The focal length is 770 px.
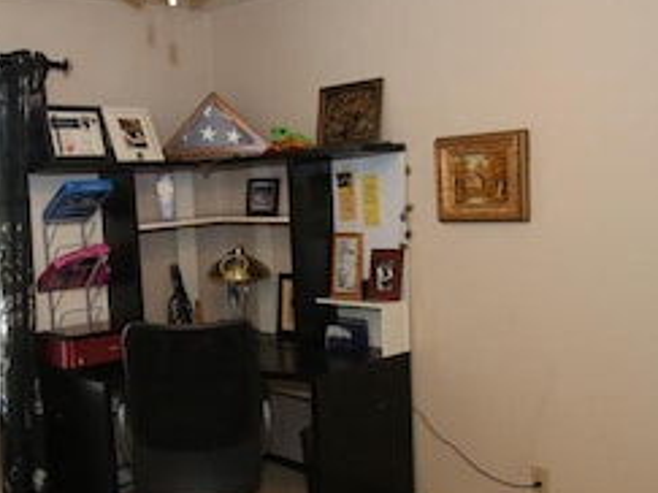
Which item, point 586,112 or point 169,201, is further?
point 169,201

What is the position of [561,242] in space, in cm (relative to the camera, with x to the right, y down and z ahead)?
(82, 0, 294)

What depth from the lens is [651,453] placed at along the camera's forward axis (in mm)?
2787

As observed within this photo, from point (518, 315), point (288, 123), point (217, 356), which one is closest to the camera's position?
point (217, 356)

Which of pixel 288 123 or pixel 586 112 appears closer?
pixel 586 112

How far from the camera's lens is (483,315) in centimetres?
318

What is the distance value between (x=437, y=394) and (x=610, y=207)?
1.06m

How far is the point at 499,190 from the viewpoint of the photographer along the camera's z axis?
3.08 m

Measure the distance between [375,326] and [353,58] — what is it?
1186 mm

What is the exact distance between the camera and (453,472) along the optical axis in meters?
3.32

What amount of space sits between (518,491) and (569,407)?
16.9 inches

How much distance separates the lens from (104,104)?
3.66 meters

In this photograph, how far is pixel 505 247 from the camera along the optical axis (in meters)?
3.09

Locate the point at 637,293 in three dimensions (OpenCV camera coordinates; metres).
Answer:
(1.03, 0.17, 2.77)

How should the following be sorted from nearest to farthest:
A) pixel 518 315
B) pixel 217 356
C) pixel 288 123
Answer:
1. pixel 217 356
2. pixel 518 315
3. pixel 288 123

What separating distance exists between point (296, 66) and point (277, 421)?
71.5 inches

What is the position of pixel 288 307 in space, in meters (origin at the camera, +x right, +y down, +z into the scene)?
(-0.22, 0.31, 3.83)

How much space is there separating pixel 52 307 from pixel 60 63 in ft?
3.63

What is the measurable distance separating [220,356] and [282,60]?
1751mm

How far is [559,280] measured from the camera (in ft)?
9.70

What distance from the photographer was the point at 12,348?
3.14m

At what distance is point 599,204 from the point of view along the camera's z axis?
2837 mm
